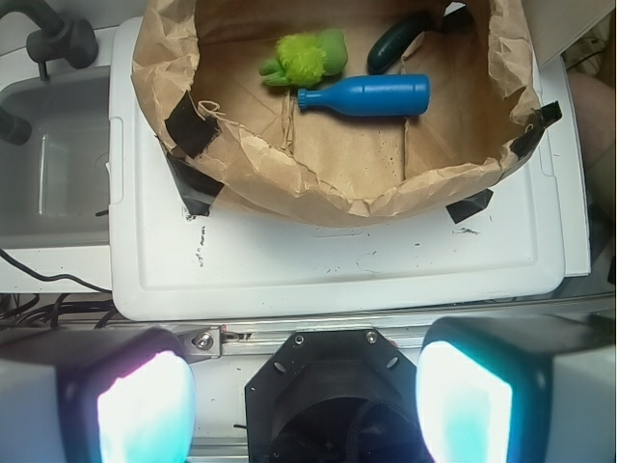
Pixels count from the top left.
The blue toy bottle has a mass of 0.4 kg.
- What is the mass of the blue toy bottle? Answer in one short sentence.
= The blue toy bottle has a mass of 0.4 kg.
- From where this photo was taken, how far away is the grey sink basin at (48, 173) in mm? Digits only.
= 372
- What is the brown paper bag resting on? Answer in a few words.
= A white plastic lid or tray
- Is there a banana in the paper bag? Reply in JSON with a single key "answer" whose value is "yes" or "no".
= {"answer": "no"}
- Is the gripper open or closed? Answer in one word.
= Open
